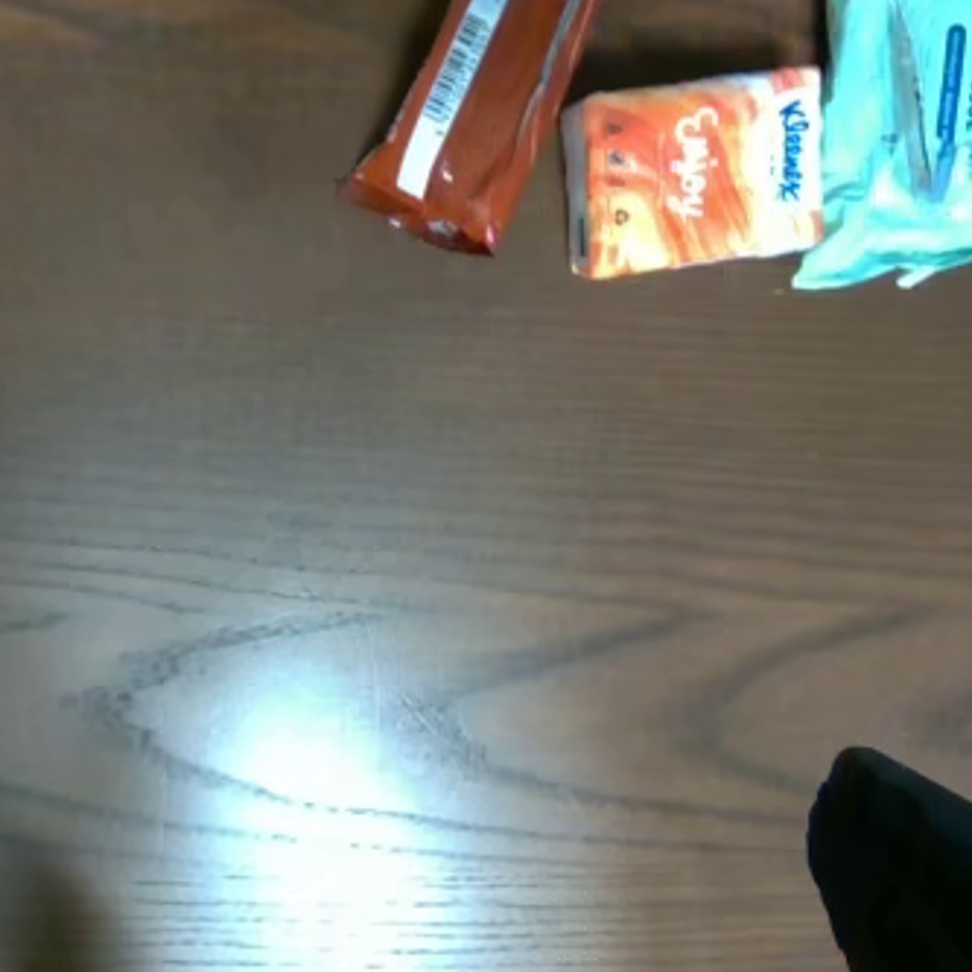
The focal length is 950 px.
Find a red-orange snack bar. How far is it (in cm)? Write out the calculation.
Pixel: (445, 170)
Edge pixels: (436, 46), (559, 107)
Apparent size = √((559 − 436)² + (107 − 46)²) = 137 px
Actual size ≈ 4.0 cm
Distance from the camera = focal length × actual size / apparent size = 950 × 4.0 / 137 = 27.7 cm
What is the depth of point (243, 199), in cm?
30.0
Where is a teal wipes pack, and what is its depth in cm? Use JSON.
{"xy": [944, 1], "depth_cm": 26.3}
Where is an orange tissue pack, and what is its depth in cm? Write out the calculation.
Pixel: (690, 156)
Edge pixels: (568, 190), (817, 157)
Apparent size = √((817 − 568)² + (190 − 157)²) = 251 px
Actual size ≈ 7.5 cm
Distance from the camera = focal length × actual size / apparent size = 950 × 7.5 / 251 = 28.4 cm
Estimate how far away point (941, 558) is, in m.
0.34
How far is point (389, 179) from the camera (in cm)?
28.6
